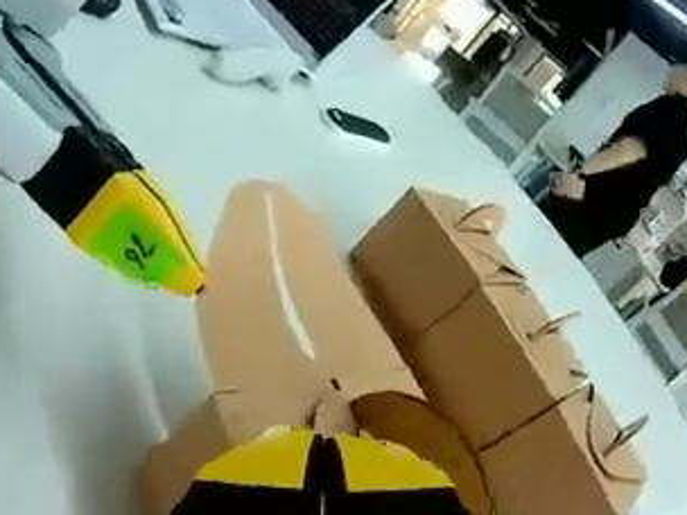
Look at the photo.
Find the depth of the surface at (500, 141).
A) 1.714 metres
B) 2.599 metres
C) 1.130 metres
B) 2.599 metres
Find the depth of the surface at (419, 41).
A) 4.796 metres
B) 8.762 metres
A) 4.796 metres
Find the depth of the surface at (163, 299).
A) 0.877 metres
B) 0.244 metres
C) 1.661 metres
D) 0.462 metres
B) 0.244 metres
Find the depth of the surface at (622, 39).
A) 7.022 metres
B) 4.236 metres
B) 4.236 metres
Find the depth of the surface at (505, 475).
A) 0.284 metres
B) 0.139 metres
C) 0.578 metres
A) 0.284 metres
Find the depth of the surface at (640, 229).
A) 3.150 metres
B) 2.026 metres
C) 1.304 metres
A) 3.150 metres
